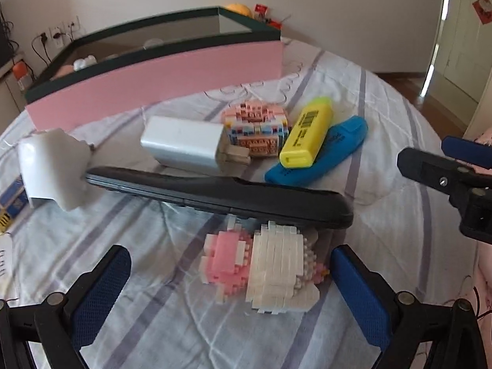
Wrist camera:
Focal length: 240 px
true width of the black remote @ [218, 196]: 0.02m
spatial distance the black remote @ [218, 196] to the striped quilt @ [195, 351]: 0.07m
